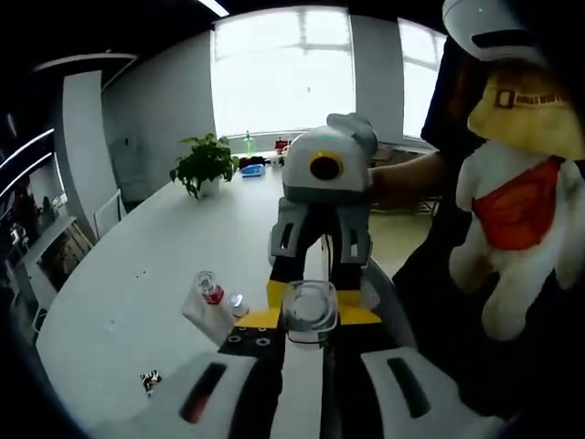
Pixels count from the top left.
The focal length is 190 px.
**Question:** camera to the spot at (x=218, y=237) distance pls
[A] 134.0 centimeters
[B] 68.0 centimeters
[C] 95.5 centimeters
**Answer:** B

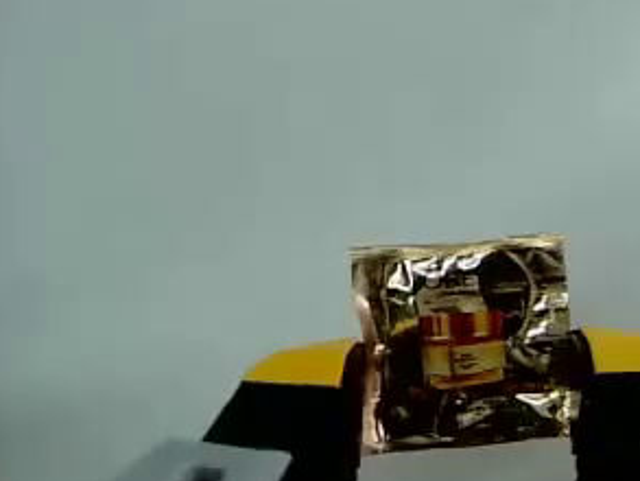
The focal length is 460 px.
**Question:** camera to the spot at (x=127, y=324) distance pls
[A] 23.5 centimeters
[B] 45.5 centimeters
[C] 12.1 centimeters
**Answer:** A

